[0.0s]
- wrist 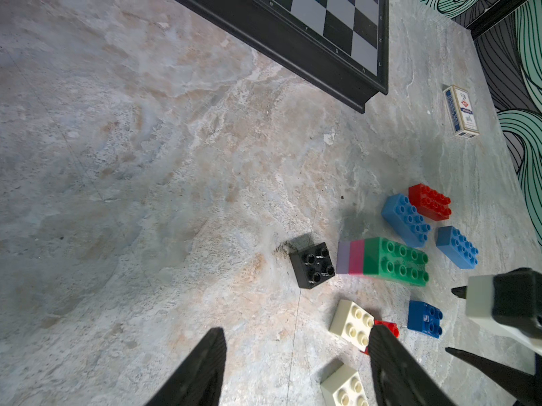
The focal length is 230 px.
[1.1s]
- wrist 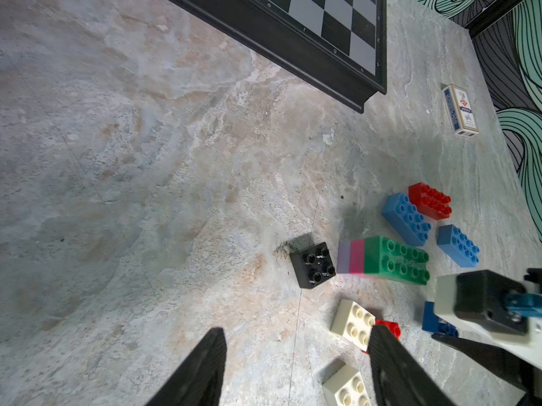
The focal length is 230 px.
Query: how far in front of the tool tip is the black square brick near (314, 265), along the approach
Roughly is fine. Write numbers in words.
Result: ten centimetres
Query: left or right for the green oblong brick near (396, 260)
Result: right
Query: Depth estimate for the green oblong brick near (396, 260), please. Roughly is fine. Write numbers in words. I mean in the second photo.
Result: twenty-one centimetres
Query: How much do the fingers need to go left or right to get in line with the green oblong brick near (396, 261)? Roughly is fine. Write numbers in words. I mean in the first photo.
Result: nine centimetres right
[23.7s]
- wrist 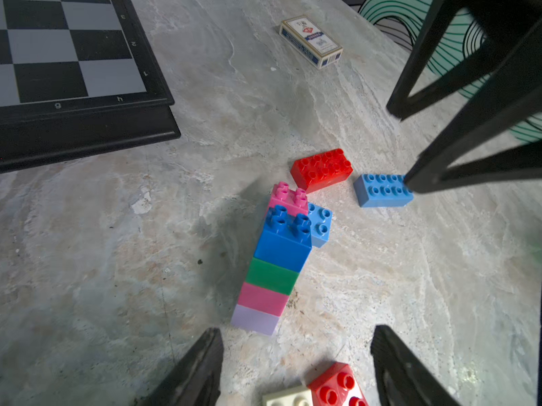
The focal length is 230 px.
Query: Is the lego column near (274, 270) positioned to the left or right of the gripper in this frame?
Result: left
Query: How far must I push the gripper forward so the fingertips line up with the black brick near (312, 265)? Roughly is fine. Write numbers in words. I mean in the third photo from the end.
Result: ten centimetres
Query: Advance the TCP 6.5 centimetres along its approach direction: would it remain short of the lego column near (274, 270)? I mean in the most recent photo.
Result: no
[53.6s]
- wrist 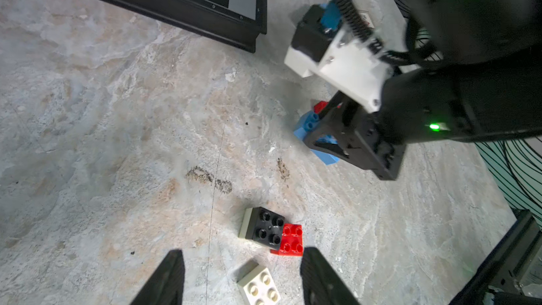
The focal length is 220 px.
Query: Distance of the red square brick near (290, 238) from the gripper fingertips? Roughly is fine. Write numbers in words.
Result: eighteen centimetres
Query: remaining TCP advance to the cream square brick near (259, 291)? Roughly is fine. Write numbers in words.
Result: seven centimetres
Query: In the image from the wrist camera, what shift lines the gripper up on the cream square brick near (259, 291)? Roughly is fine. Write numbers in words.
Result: two centimetres right, fourteen centimetres down
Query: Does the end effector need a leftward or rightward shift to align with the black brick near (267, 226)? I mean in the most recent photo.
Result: right
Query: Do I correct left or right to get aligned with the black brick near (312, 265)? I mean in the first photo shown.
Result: right
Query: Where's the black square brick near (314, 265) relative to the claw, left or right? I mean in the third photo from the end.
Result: right
